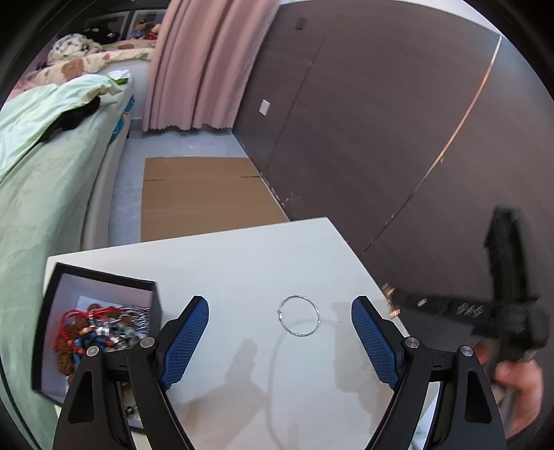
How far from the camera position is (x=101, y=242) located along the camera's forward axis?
44.3cm

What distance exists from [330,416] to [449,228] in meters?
0.545

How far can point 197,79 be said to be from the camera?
1.001 meters

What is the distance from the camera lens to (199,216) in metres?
0.872

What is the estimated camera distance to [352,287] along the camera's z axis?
0.936ft

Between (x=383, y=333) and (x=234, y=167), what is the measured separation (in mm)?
1277

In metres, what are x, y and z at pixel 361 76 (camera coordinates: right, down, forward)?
(0.307, -0.609, 0.570)

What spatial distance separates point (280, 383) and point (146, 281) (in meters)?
0.152

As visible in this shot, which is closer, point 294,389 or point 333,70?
point 294,389

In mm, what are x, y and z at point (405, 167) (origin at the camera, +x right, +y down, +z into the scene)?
(383, -221, 531)

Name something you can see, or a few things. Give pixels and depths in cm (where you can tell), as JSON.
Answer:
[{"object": "thin silver hoop", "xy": [300, 316]}, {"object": "pink curtain", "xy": [208, 62]}, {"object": "open black jewelry box", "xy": [104, 277], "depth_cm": 12.7}]

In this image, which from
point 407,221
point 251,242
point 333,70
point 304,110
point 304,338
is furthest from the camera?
point 304,110

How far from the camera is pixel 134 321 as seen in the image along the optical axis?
143mm

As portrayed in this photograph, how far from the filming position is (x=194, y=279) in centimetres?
21.6

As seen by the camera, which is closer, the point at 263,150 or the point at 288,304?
the point at 288,304

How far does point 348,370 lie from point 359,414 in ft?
0.191

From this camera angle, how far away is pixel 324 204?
0.844m

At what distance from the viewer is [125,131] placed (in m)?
0.827
